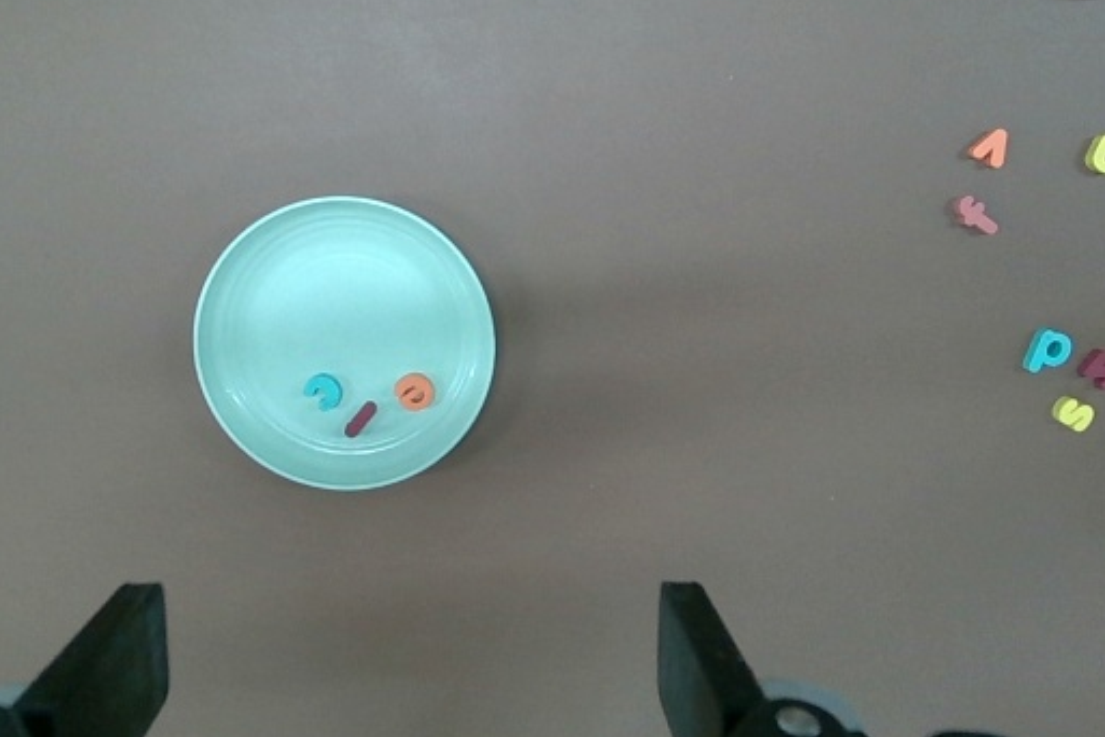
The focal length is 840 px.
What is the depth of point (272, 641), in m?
0.608
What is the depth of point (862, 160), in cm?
55.9
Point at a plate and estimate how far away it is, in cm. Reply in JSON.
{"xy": [339, 298], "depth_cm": 56.4}
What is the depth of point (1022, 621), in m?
0.615
